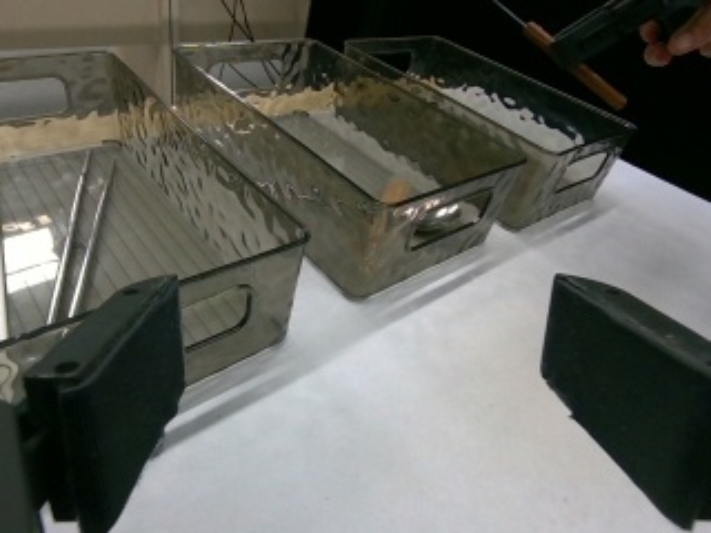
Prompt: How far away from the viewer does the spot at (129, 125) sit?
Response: 14.5 in

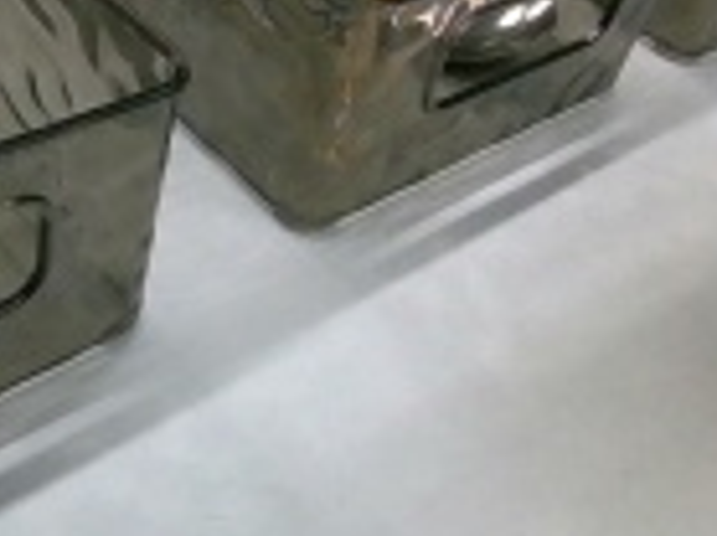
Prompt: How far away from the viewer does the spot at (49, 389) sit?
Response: 9.9 in

